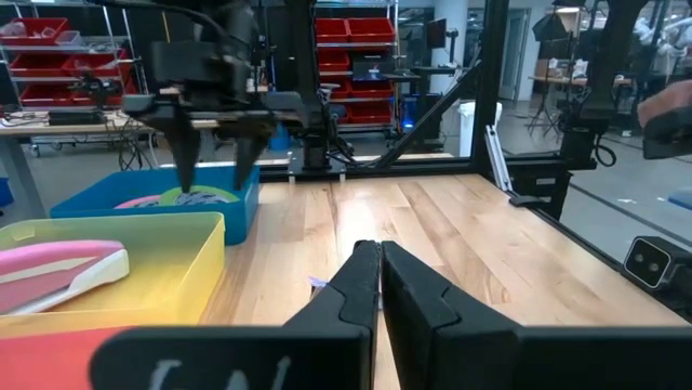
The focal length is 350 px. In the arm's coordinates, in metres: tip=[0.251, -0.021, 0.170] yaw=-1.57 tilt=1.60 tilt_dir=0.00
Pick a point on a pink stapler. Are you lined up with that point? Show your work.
Pink stapler: pixel (51, 271)
Going straight down, the gripper lands: below the picture
Gap right in the picture ≈ -0.319 m
Gap up in the picture ≈ 0.217 m
Picture right, in the arm's axes = (cos(yaw), sin(yaw)) = (cos(-1.57), sin(-1.57)) = (0.001, -1.000)
Picture up, in the arm's axes = (-sin(yaw), cos(yaw)) = (1.000, 0.001)
Move = gap right × picture right + gap up × picture up = -0.319 × (0.001, -1.000) + 0.217 × (1.000, 0.001) = (0.217, 0.319) m
Target = tip + move = (0.251, -0.021) + (0.217, 0.319) = (0.468, 0.298) m
Length of the move = √(0.217² + 0.319²) = 0.386 m
Lined up (within 0.02 m)? 0.386 ≥ 0.02, so no
